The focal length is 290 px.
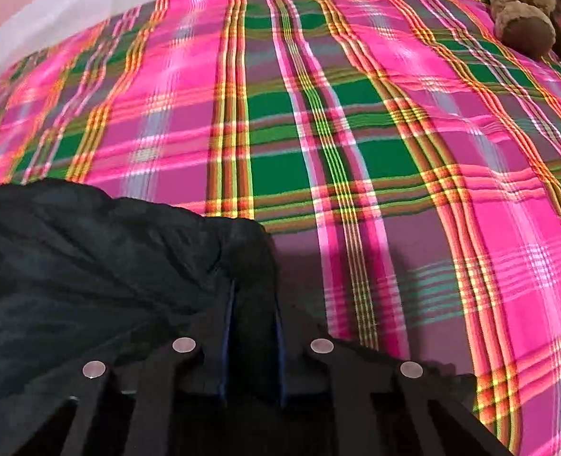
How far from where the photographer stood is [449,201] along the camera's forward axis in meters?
0.159

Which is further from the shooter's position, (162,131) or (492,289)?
(162,131)

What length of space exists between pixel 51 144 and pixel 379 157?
320 mm

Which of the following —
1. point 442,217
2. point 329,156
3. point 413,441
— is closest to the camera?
point 413,441

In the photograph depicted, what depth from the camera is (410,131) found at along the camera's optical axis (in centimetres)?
19.1

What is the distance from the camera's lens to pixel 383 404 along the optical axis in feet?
0.205

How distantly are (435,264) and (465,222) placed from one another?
1.46 inches

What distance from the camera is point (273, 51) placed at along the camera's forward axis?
274mm

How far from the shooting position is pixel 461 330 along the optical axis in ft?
0.398

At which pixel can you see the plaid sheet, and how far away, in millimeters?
(370, 125), 199 millimeters

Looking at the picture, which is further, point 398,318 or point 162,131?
point 162,131

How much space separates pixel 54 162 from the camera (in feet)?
0.722

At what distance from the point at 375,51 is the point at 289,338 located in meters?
0.305

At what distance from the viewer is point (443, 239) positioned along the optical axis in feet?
0.484

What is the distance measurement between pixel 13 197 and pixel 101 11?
1.756 ft

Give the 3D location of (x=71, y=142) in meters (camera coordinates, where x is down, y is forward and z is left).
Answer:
(-0.086, 0.231, 0.210)

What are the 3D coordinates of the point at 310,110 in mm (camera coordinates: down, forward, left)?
(-92, 216, -25)

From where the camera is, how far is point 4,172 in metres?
0.228
